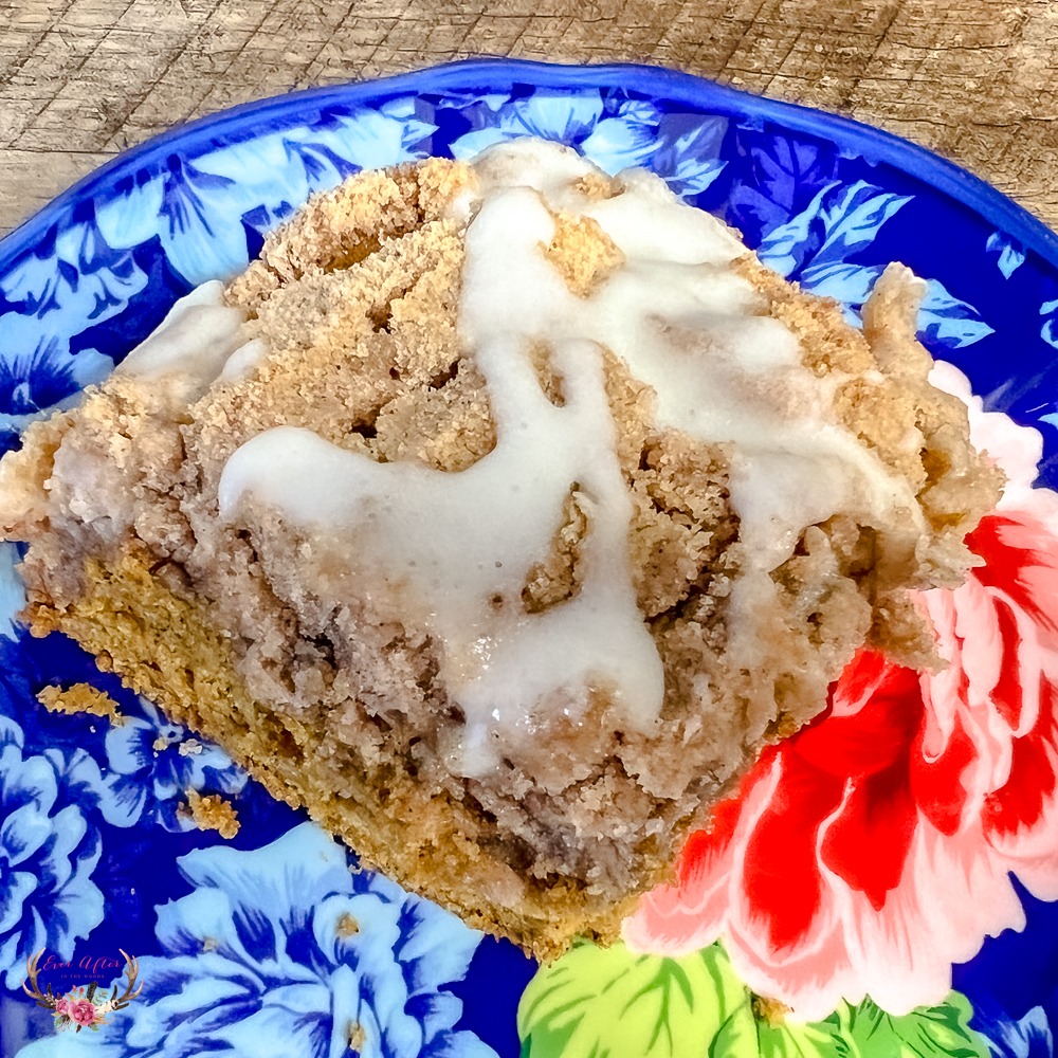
Calculate the distance from the cake base layer at <322, 769> to the golden cake crumb at <80, 701>.
(A) 3.4 cm
(B) 10.1 cm
(C) 2.0 cm
(D) 5.8 cm
=> A
Calculate the distance from pixel <864, 726> to pixel <353, 329>.
(A) 8.4 cm
(B) 16.0 cm
=> A
Calculate the distance from pixel <701, 343> to pixel <473, 877>.
(A) 11.1 cm
(B) 6.9 cm
=> B
Camera distance of pixel <864, 726>?
(A) 19.4 cm
(B) 9.0 cm
=> A
How far does the camera sit from the cake base layer at <322, 769>?
(A) 18.0 cm
(B) 11.3 cm
(C) 7.0 cm
(D) 28.9 cm
=> A
